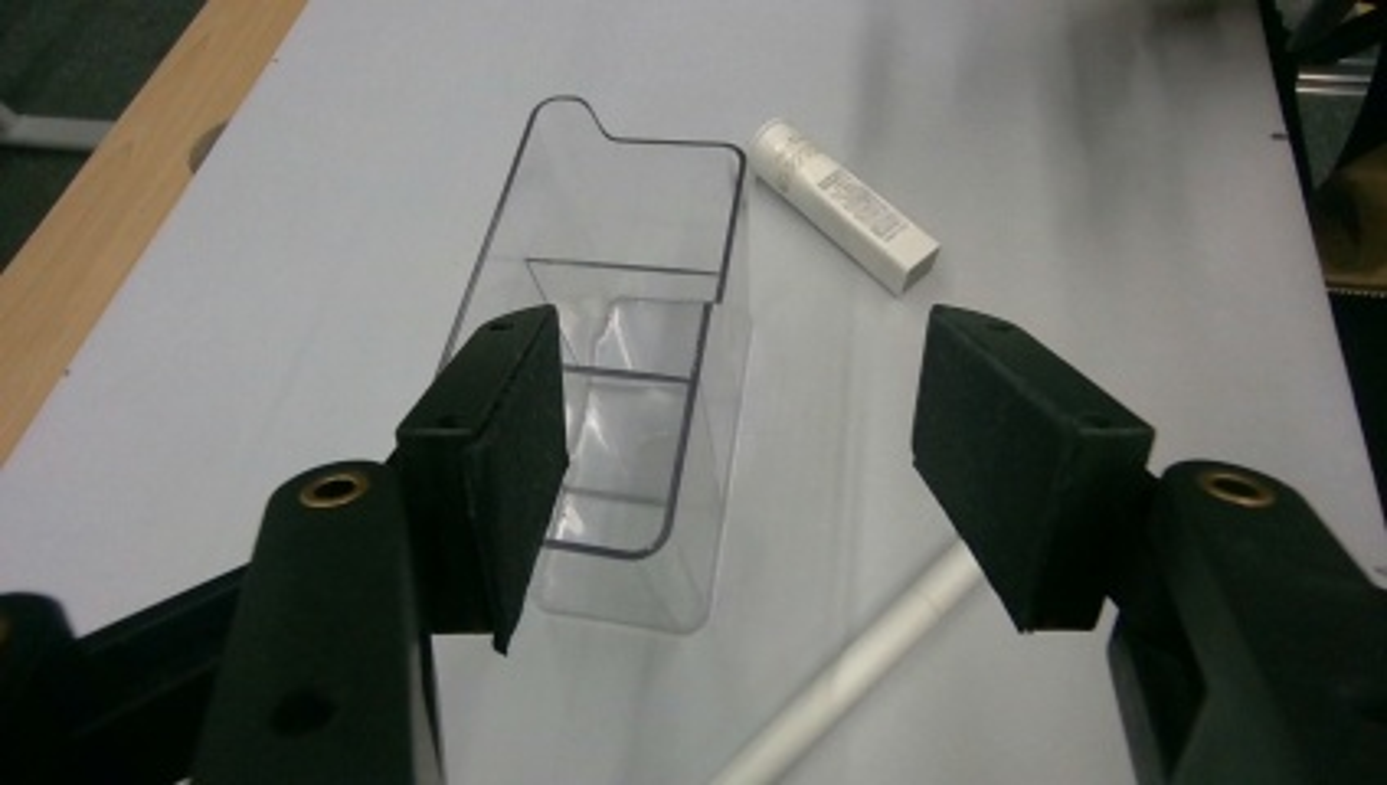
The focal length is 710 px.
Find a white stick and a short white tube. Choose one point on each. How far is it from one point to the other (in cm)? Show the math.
White stick: pixel (767, 757), depth ≈ 20.7 cm
Short white tube: pixel (845, 207), depth ≈ 27.7 cm
Offset across the image ≈ 18.3 cm
Depth offset = 27.7 - 20.7 = 7.0 cm
Straight-line distance = √(offset across the image² + depth offset²) = √(18.3² + 7.0²) = 19.6 cm
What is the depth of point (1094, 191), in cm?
29.5
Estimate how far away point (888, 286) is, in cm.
27.9
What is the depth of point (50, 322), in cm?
34.5
